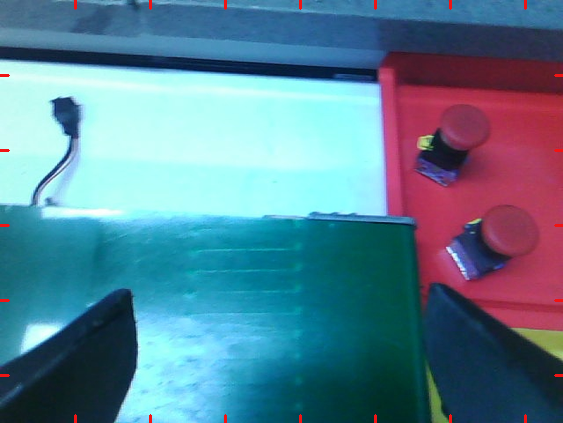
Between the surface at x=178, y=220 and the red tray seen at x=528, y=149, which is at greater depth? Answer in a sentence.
The red tray seen at x=528, y=149 lies farther out.
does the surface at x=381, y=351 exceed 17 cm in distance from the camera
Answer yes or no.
yes
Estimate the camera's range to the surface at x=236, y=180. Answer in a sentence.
I'd say 40.1 cm.
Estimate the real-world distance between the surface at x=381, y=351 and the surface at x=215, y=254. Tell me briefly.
12.9 cm or so.
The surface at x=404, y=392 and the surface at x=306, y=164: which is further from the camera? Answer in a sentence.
The surface at x=306, y=164 is more distant.
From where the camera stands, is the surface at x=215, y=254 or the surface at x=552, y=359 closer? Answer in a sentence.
The surface at x=552, y=359 sits closer.
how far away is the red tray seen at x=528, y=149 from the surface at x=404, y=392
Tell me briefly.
Best guess: 27.5 cm.
